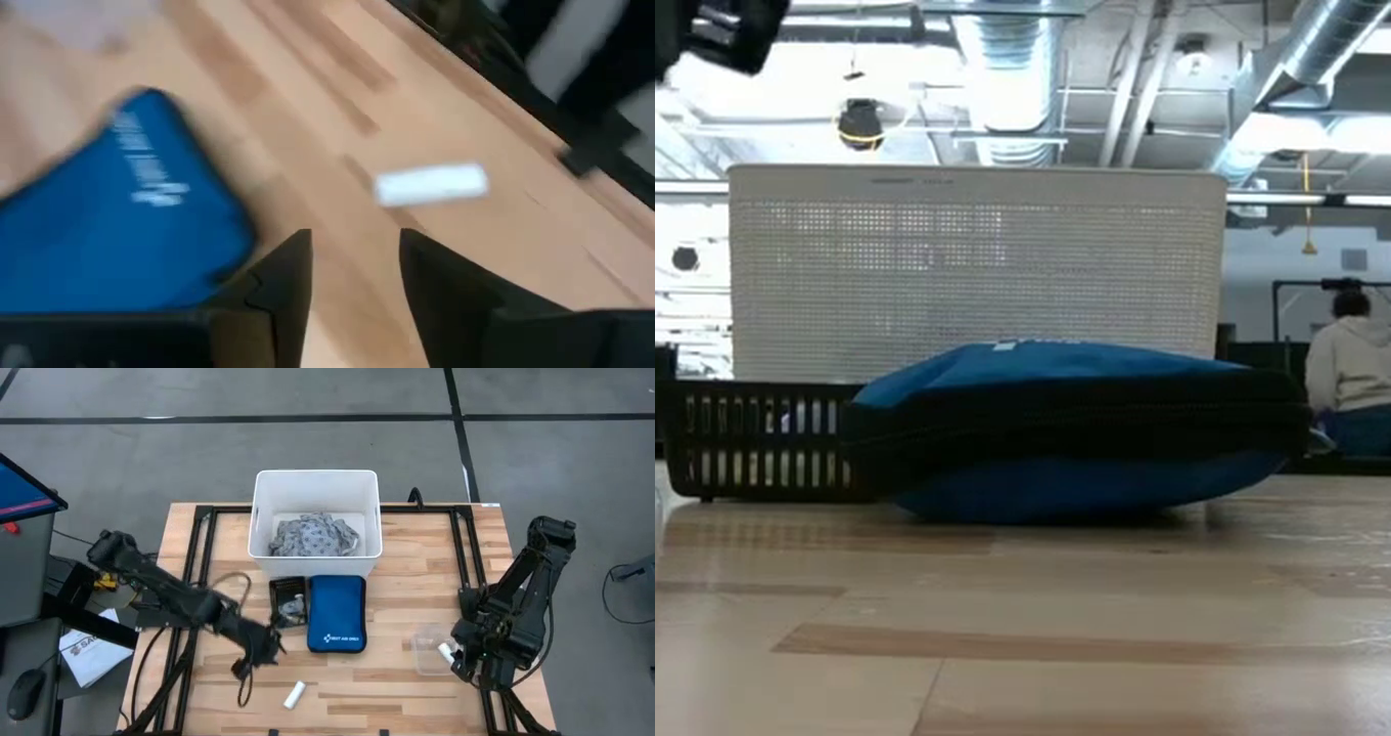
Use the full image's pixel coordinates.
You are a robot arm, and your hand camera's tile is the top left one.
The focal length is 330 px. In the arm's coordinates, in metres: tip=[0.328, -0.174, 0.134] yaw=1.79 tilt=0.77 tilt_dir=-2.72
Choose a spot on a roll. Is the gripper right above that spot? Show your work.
Roll: pixel (430, 184)
Going straight down, the gripper lands at: (382, 289)
Error right in the picture ≈ 0.040 m
Error up in the picture ≈ 0.072 m
Picture right, in the arm's axes = (cos(yaw), sin(yaw)) = (cos(1.79), sin(1.79)) = (-0.217, 0.976)
Picture up, in the arm's axes = (-sin(yaw), cos(yaw)) = (-0.976, -0.217)
Move = error right × picture right + error up × picture up = 0.040 × (-0.217, 0.976) + 0.072 × (-0.976, -0.217) = (-0.079, 0.023) m
New position = tip + move = (0.328, -0.174) + (-0.079, 0.023) = (0.249, -0.151) m
Distance to move = √((-0.079)² + 0.023²) = 0.082 m
Lined up (within 0.02 m)? 0.082 ≥ 0.02, so no
